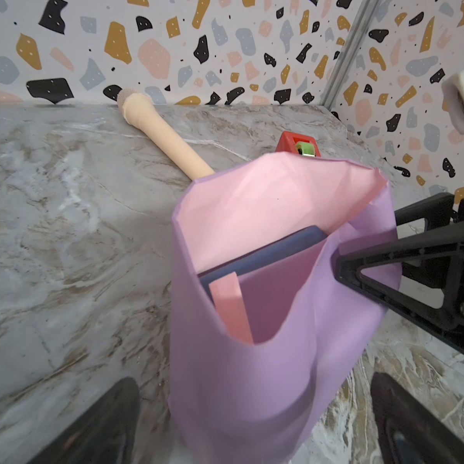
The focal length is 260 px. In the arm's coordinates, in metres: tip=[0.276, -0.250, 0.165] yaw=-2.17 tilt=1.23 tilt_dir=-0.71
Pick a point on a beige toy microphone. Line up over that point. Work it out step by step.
Beige toy microphone: at (141, 115)
Where the gripper would land: (198, 454)
Offset right in the picture ≈ -0.144 m
Offset up in the picture ≈ 0.378 m
Picture right, in the arm's axes = (cos(yaw), sin(yaw)) = (cos(-2.17), sin(-2.17)) = (-0.564, -0.826)
Picture up, in the arm's axes = (-sin(yaw), cos(yaw)) = (0.826, -0.564)
Move = offset right × picture right + offset up × picture up = -0.144 × (-0.564, -0.826) + 0.378 × (0.826, -0.564) = (0.393, -0.094) m
Goal = tip + move = (0.276, -0.250) + (0.393, -0.094) = (0.669, -0.344) m
Distance to move = √(0.393² + (-0.094)²) = 0.404 m
Lined up to begin with (within 0.02 m)? 0.404 ≥ 0.02, so no
